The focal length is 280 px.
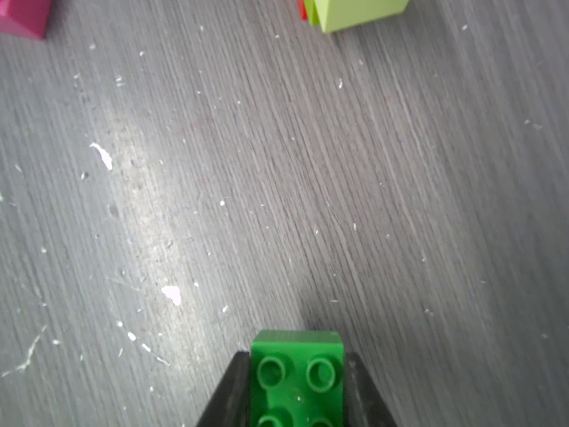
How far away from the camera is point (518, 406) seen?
0.440 ft

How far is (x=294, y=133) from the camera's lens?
0.145 meters

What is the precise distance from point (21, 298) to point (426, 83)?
23.2cm

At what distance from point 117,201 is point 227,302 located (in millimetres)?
75

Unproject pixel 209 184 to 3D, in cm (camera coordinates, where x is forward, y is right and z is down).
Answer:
(14.8, -3.8, -1.4)

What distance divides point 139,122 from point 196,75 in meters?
0.038

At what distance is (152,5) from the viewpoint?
0.498 ft

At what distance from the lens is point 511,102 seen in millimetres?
135

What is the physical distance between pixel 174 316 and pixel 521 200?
18.6 cm

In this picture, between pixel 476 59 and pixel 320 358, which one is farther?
pixel 476 59

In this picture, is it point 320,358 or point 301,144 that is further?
point 301,144

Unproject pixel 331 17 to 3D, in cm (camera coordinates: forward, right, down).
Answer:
(9.8, 1.7, -6.5)

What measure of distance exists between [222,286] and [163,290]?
30 mm

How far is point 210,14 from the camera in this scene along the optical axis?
149 millimetres

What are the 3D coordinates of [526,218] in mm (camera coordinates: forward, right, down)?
(134, 124, 2)

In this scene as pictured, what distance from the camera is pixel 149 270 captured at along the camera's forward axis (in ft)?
0.495

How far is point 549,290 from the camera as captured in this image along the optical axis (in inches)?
5.24

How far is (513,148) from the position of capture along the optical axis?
135 mm

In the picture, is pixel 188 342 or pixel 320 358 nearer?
pixel 320 358

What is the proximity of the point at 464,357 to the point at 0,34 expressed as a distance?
0.943 feet

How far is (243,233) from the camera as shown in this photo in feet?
0.481
